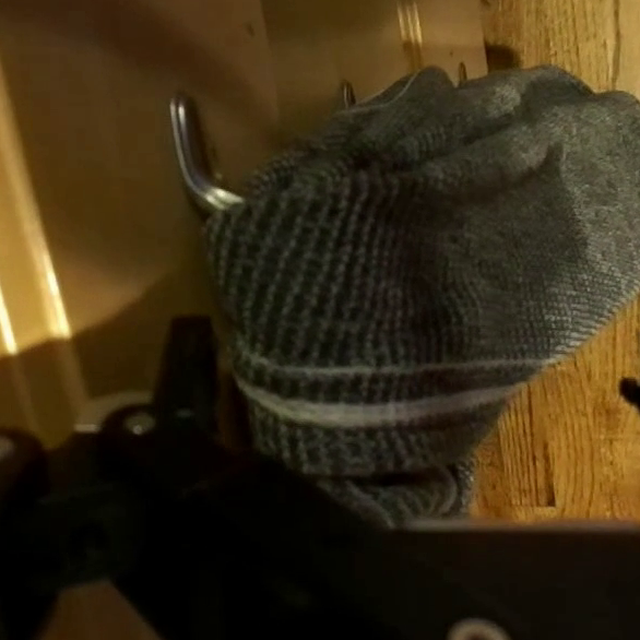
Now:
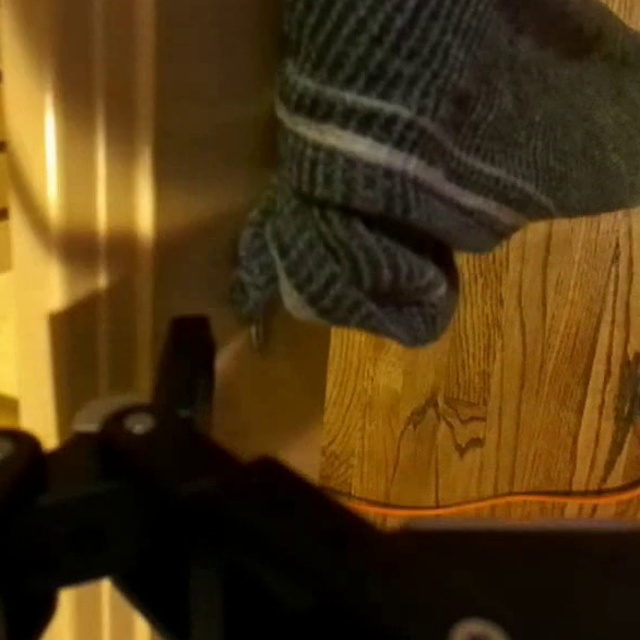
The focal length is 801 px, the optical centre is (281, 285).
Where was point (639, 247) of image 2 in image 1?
out of view
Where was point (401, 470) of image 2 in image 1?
out of view
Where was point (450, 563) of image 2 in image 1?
on the gripper
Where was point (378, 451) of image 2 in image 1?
hidden
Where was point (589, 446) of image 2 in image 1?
out of view
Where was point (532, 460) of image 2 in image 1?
out of view
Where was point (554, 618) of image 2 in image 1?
on the gripper
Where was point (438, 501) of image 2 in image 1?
out of view
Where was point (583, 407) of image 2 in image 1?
out of view
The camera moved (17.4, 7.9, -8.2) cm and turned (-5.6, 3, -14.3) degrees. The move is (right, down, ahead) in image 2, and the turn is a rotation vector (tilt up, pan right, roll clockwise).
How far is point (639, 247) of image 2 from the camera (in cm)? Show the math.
Match in image 1: out of view, so can't triangulate
Estimated depth ≈ 92.5 cm
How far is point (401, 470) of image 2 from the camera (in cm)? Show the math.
Match in image 1: out of view, so can't triangulate
Estimated depth ≈ 113.2 cm
